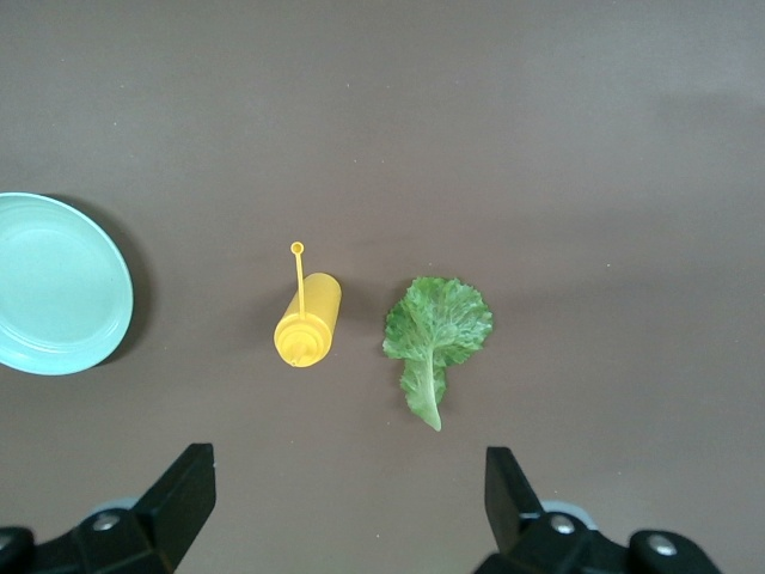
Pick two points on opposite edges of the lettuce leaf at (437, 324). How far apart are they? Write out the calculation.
True span: about 14.0 cm
Endpoints: (404, 391), (460, 281)
Span in pixels = sqrt((460 - 404)^2 + (391 - 281)^2) = 123 px
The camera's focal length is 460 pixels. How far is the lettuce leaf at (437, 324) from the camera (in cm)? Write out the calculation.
Depth = focal length * true span / span in pixels = 460 * 14.0 / 123 = 52.4 cm
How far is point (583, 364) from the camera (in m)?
0.55
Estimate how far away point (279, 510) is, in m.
0.59
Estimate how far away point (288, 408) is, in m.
0.56
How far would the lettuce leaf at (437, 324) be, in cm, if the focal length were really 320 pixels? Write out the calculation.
Depth = focal length * true span / span in pixels = 320 * 14.0 / 123 = 36.4 cm
